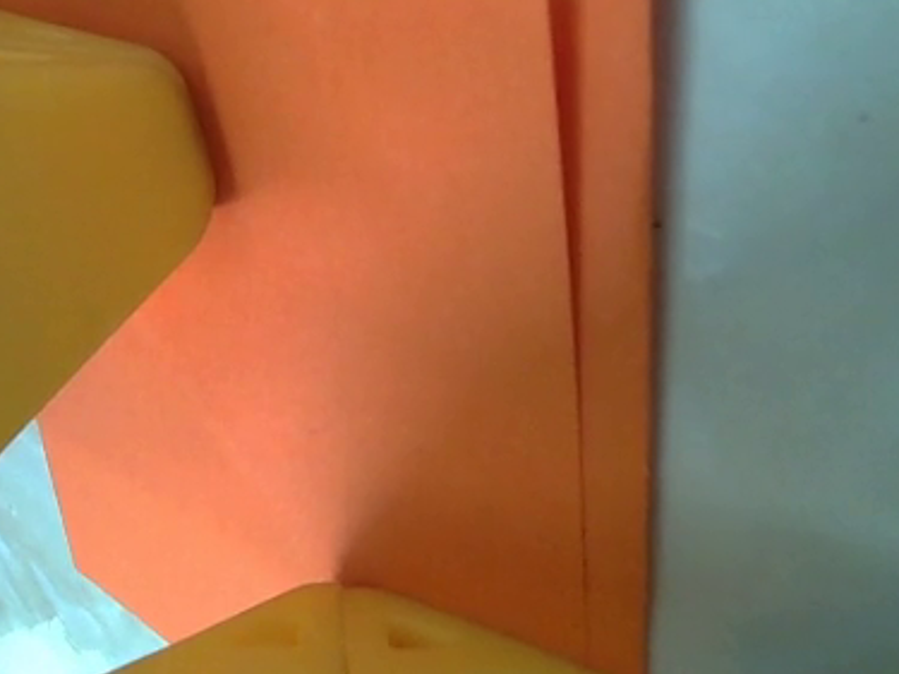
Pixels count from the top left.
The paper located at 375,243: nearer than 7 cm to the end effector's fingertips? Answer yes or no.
Yes.

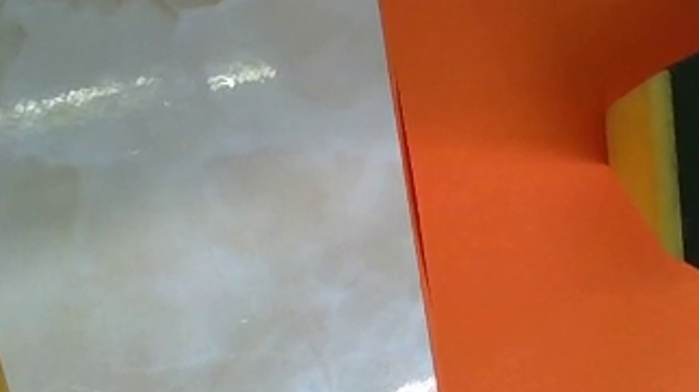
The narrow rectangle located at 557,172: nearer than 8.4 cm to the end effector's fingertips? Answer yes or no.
No.

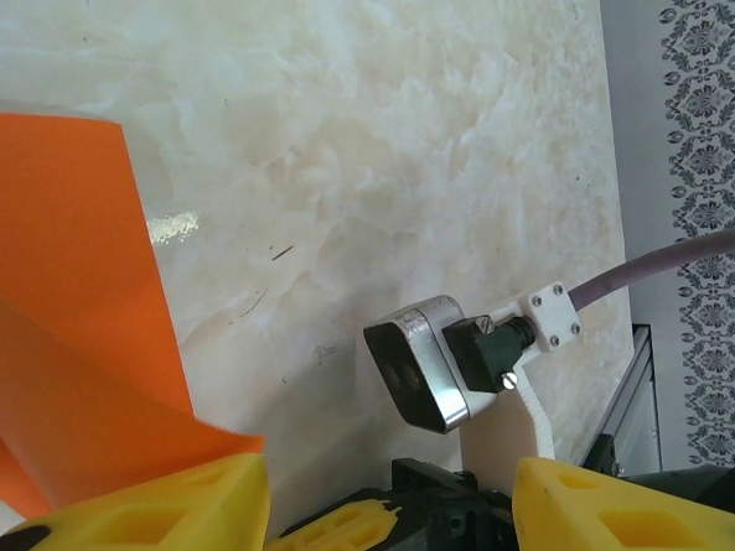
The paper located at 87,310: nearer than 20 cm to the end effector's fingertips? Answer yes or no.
Yes.

